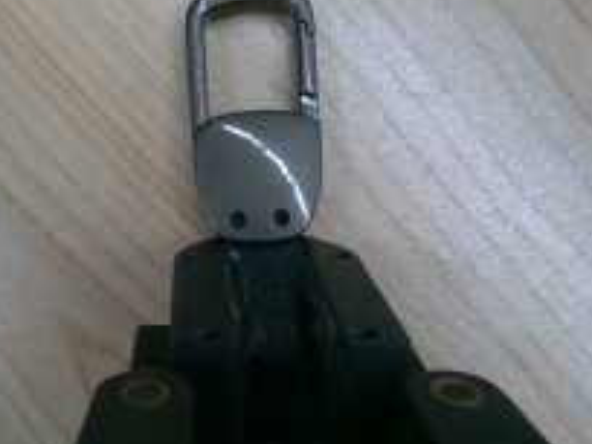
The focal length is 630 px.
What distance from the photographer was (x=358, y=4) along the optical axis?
0.367 ft

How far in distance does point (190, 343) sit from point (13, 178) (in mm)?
57

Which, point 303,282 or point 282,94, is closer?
point 303,282

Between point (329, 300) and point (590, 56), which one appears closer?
point (329, 300)

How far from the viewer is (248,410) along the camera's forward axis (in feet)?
0.260

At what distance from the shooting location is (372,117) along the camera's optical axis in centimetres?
11.2

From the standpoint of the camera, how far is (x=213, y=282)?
3.12 inches

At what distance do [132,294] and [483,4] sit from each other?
7.8 centimetres

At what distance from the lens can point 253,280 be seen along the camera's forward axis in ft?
0.270

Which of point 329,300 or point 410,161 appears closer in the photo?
point 329,300

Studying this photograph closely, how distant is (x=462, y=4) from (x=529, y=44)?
0.52 inches

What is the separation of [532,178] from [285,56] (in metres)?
0.047

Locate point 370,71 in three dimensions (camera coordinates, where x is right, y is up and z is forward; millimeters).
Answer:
(12, 26, 112)

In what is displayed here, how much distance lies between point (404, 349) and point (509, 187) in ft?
0.170

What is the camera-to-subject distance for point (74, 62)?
10.7 cm

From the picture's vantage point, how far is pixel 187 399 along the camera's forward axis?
0.215 feet

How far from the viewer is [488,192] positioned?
4.49 inches

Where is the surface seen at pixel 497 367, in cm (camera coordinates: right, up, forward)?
(3.5, -2.5, 11.4)

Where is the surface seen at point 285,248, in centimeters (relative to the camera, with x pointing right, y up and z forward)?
(-0.2, -0.4, 8.5)

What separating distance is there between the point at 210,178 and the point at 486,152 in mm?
53

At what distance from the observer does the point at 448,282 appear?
0.372 feet
